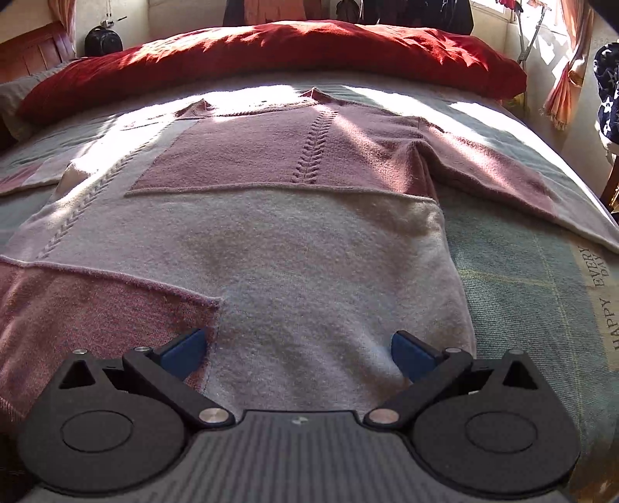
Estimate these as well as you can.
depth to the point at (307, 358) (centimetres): 13.9
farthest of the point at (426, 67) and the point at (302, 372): point at (426, 67)
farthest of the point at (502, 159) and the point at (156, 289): point at (502, 159)
